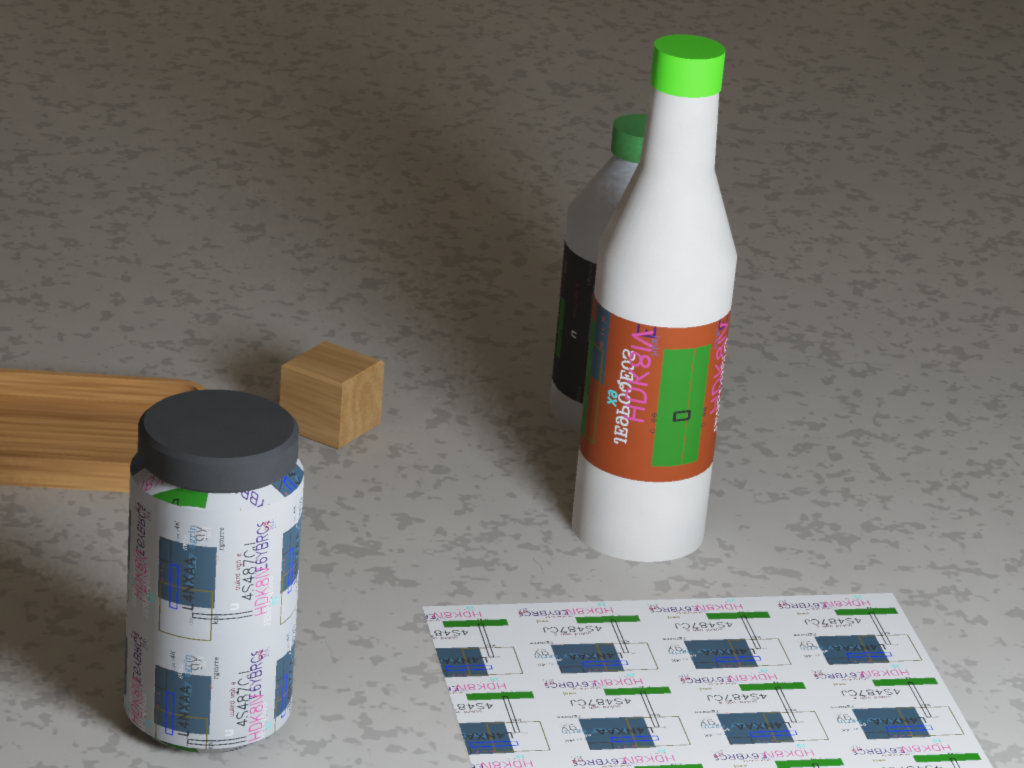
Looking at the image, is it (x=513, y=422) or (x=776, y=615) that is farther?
(x=513, y=422)

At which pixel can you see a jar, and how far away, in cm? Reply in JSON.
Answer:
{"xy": [212, 570], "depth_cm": 118.6}

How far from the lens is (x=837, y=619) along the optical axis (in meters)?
1.36

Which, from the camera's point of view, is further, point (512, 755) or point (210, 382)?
point (210, 382)

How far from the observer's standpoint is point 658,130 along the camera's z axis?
132.3 centimetres

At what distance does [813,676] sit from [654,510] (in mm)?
113

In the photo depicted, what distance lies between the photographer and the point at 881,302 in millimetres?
1665

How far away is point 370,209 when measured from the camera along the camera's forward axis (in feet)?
5.66

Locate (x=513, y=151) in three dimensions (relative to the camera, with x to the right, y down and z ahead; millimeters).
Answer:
(1, -134, 1816)

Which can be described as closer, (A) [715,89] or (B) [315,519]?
(A) [715,89]

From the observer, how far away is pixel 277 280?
1.63m

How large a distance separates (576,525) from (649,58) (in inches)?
24.67

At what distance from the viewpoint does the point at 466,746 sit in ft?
4.09

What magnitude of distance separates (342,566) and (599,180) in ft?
0.76

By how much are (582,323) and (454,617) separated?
200 millimetres

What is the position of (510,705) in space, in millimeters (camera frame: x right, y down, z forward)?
(-1, 131, 1277)

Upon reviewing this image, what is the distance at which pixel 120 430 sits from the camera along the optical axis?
1461 mm

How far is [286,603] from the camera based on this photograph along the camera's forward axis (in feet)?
3.98
